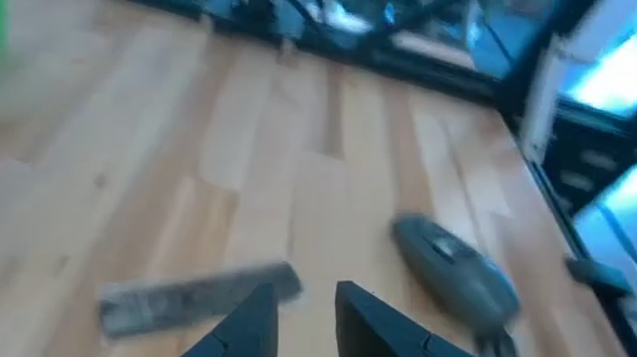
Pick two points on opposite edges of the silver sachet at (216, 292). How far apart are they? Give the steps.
Physical span ≈ 12.9 cm
Endpoints: (98, 315), (297, 277)
Apparent span = √((297 - 98)² + (315 - 277)²) = 203 px
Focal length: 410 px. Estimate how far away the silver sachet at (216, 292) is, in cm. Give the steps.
Distance from the camera = focal length · physical span / apparent span = 410 · 12.9 / 203 = 26.1 cm
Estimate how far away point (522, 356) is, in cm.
28.5
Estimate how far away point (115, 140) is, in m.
0.33
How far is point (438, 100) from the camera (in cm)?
53.8
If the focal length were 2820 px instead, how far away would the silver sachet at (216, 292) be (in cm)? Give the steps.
Distance from the camera = focal length · physical span / apparent span = 2820 · 12.9 / 203 = 179.2 cm
